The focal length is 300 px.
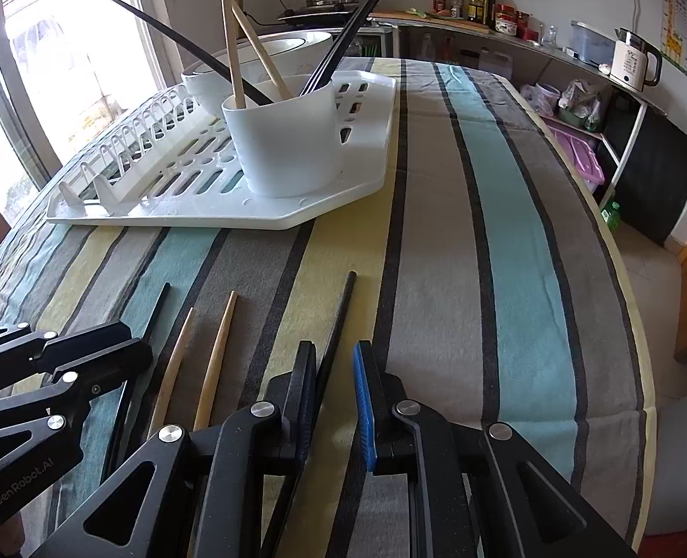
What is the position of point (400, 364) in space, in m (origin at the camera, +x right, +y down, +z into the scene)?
(0.025, 0.037, 0.125)

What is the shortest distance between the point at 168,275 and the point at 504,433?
0.603 feet

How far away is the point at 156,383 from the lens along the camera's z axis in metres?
0.122

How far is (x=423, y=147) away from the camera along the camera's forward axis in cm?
22.5

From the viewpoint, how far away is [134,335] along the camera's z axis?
137 millimetres

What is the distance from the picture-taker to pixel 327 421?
4.44 inches

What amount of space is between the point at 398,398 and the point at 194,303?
0.118 m

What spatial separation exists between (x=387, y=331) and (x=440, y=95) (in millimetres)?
307

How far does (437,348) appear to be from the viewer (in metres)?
0.128

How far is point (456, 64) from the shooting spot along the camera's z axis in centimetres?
103.7

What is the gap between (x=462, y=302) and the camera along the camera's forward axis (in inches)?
5.54

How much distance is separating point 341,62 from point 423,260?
41.7 cm

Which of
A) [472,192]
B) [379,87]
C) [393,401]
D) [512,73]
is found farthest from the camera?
[512,73]

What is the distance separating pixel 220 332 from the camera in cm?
13.6

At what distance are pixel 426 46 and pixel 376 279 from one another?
138.9cm

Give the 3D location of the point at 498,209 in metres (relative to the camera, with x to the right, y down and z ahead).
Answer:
(0.103, -0.045, 0.177)

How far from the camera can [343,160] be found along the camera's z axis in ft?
0.606

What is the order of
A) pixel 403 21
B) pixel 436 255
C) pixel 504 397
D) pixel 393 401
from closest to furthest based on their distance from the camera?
1. pixel 393 401
2. pixel 504 397
3. pixel 436 255
4. pixel 403 21

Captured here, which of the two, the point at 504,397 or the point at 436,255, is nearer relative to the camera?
the point at 504,397

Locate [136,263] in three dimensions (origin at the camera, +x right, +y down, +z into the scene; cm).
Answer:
(-14.1, -1.0, 17.0)

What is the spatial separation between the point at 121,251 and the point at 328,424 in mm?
191

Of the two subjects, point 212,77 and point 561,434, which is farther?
point 212,77

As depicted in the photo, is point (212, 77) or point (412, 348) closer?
point (412, 348)
